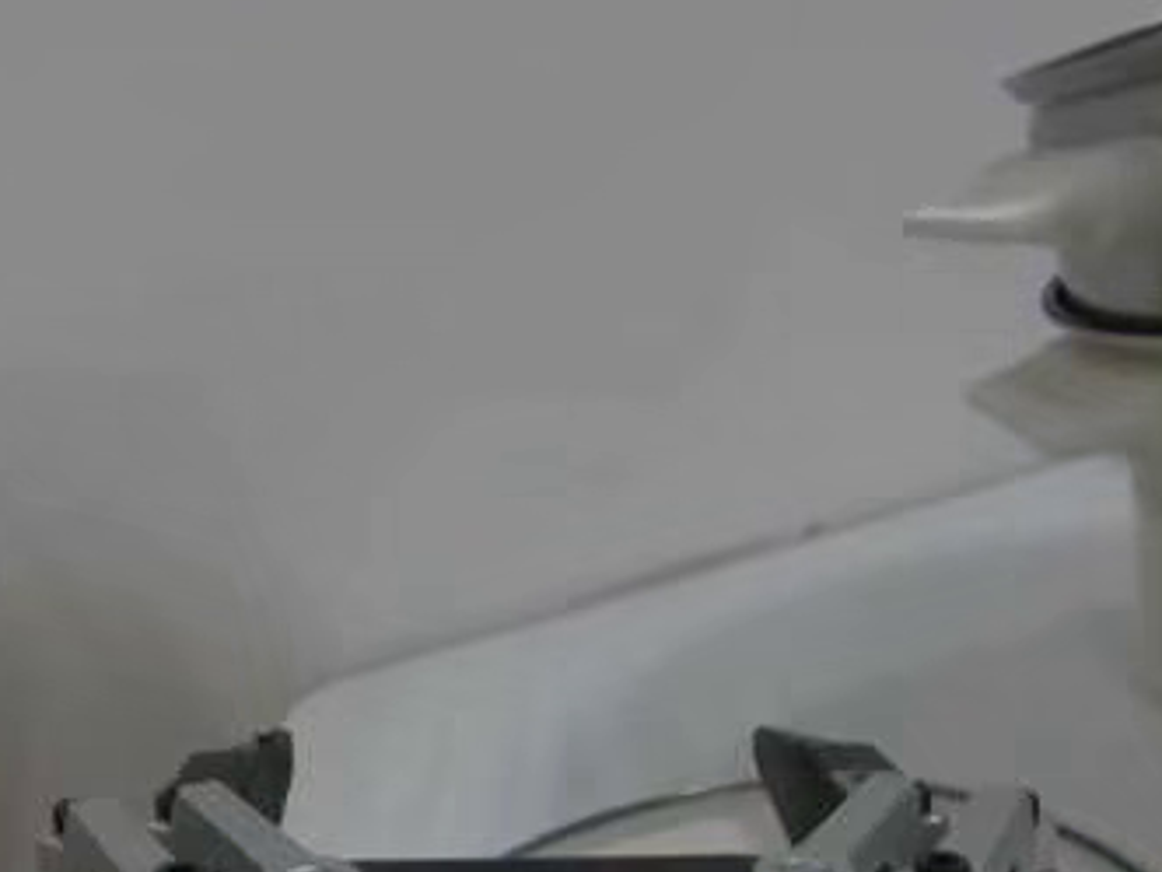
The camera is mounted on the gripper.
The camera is 22.6 centimetres above the tabletop.
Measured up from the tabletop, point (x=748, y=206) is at 19.3 centimetres.
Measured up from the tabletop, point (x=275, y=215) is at 27.6 centimetres.
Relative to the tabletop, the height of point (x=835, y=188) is 18.7 centimetres.
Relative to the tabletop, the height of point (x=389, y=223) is 24.9 centimetres.
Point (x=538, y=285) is 18.9 centimetres above the tabletop.
